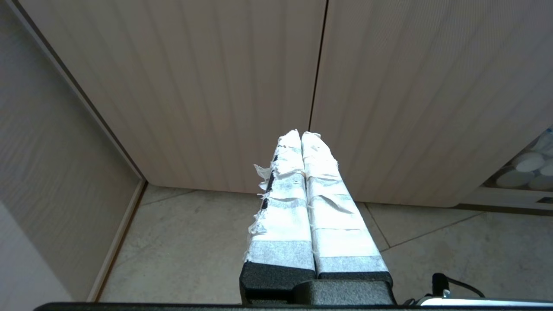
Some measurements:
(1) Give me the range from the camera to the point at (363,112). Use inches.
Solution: The z-distance from the camera to the point at (363,112) is 19.9 inches.
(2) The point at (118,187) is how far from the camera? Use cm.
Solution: The point at (118,187) lies at roughly 73.5 centimetres from the camera.
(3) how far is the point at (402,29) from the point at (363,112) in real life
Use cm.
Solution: Between the point at (363,112) and the point at (402,29), the distance is 16.0 centimetres.
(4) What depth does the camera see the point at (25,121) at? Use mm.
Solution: Looking through the camera, the point at (25,121) is about 468 millimetres away.
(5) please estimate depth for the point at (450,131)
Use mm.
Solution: The depth of the point at (450,131) is 529 millimetres.
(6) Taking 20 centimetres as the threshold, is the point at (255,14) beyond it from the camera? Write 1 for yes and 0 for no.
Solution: 1
